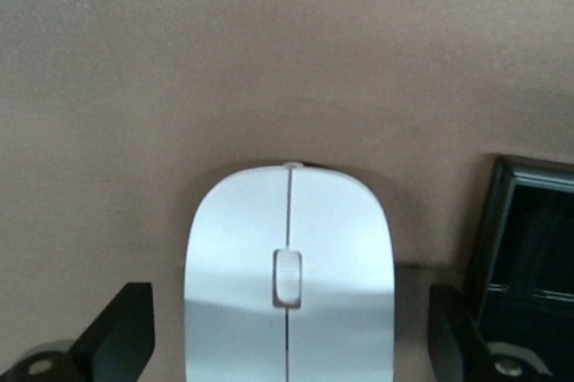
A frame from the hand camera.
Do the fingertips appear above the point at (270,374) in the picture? yes
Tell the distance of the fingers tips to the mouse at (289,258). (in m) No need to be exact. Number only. 0.04
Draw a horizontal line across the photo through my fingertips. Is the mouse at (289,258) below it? no
